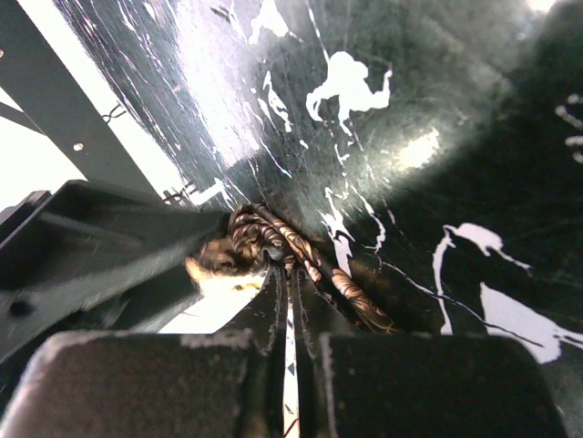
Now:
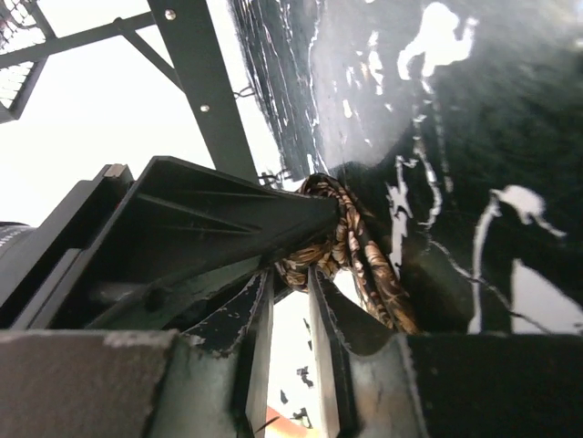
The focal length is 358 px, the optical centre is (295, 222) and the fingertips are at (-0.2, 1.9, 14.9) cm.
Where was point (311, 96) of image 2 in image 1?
[203, 125]
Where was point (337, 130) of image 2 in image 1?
[245, 159]
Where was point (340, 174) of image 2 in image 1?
[260, 199]
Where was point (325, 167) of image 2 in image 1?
[240, 191]
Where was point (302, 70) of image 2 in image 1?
[185, 100]
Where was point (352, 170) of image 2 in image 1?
[273, 196]
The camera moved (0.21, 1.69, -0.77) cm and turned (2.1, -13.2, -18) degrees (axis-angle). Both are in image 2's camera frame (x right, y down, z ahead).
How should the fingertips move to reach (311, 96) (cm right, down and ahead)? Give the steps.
Match in image 1: (203, 125)
Lens distortion: small
Without the rotation = (203, 125) rotated by (-2.1, 13.2, 18) degrees = (318, 131)
Parallax in y = 131 - 96 = 35 px
Pixels from centre = 131 - 222 = -91 px
Depth = (focal length * move down - pixels from centre * move ahead) / parallax = (358 * 1.69 - (-91) * (-0.77)) / 35 = (605.02 - 70.07) / 35 = 534.95 / 35 = 15.3 cm
Right of the camera = (x - centre x) * depth / focal length = (311 - 295) * 15.3 / 358 = 0.7 cm
Down from the camera = (y - centre y) * depth / focal length = (96 - 222) * 15.3 / 358 = -5.4 cm
From the fingertips = (right, down, depth) - fingertips = (0.7, -5.4, 15.3) - (-0.2, 1.9, 14.9) = (0.9, -7.3, 0.4) cm
Would the fingertips close on that exact spot? no
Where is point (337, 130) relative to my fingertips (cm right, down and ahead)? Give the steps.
Match in image 1: (245, 159)
Lens distortion: small
Without the rotation = (245, 159) rotated by (-2.1, 13.2, 18) degrees = (346, 173)
Parallax in y = 173 - 130 = 43 px
Pixels from centre = 173 - 222 = -49 px
Depth = (focal length * move down - pixels from centre * move ahead) / parallax = (358 * 1.69 - (-49) * (-0.77)) / 43 = (605.02 - 37.73) / 43 = 567.29 / 43 = 13.2 cm
Right of the camera = (x - centre x) * depth / focal length = (337 - 295) * 13.2 / 358 = 1.5 cm
Down from the camera = (y - centre y) * depth / focal length = (130 - 222) * 13.2 / 358 = -3.4 cm
From the fingertips = (right, down, depth) - fingertips = (1.5, -3.4, 13.2) - (-0.2, 1.9, 14.9) = (1.7, -5.3, -1.7) cm
Would the fingertips close on that exact spot? no
